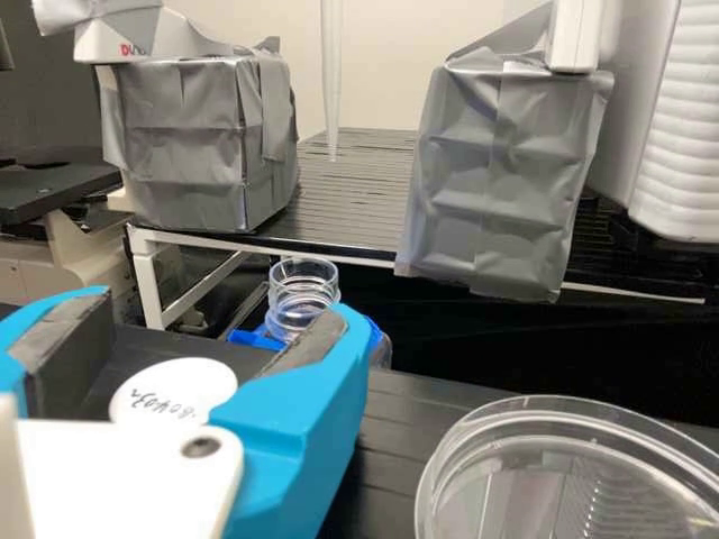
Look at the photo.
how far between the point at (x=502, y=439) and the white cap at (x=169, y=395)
approximately 10.8 centimeters

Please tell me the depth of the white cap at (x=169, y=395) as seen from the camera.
approximately 15.0 centimeters

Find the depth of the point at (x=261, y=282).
approximately 60.2 centimeters

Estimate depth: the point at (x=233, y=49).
approximately 34.3 centimeters

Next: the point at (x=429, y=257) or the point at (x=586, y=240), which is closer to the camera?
the point at (x=429, y=257)

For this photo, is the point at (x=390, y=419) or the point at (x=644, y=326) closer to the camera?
the point at (x=390, y=419)

